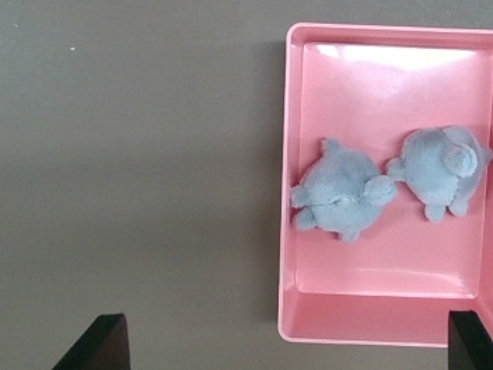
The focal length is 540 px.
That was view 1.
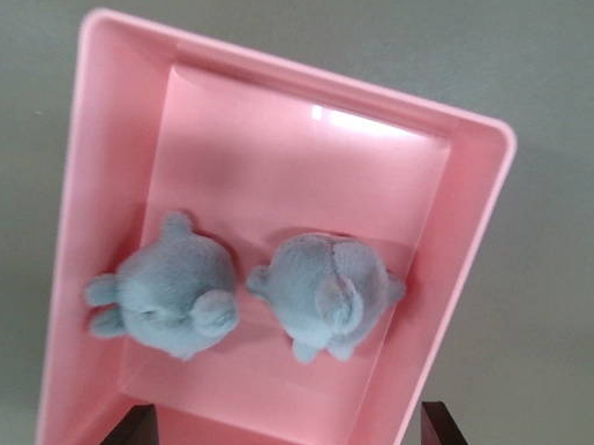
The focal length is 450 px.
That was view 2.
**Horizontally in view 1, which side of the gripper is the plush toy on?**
right

